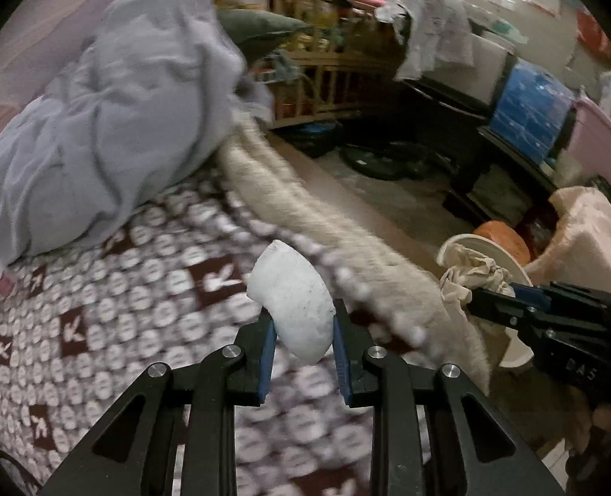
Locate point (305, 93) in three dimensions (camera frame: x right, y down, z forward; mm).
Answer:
(2, -666, 921)

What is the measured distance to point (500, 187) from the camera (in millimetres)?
782

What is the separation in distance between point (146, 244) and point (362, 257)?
23.5 cm

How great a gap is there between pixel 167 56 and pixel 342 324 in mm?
301

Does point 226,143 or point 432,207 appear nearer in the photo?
point 226,143

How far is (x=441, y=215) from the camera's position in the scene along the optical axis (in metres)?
1.01

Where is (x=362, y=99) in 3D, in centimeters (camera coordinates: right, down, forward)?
(29.5, -77.1, 109.5)

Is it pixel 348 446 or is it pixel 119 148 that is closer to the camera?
pixel 348 446

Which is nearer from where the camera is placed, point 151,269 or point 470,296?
point 470,296

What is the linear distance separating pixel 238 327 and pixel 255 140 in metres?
0.21

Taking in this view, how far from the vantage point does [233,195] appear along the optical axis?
26.3cm

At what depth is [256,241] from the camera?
0.24 metres

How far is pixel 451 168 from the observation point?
115.5 cm

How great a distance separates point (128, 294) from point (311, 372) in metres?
0.20

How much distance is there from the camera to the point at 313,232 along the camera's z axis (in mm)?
219

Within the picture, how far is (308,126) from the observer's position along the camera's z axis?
3.473ft

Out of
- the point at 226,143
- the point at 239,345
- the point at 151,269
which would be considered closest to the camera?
the point at 239,345

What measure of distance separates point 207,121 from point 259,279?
226mm

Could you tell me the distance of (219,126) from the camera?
24.7cm

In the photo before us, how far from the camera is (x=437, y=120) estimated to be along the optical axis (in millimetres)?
1104

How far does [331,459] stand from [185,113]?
34.7 cm

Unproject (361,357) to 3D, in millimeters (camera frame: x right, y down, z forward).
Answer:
(19, 38, 78)

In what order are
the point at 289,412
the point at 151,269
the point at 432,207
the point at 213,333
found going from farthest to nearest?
1. the point at 432,207
2. the point at 151,269
3. the point at 213,333
4. the point at 289,412
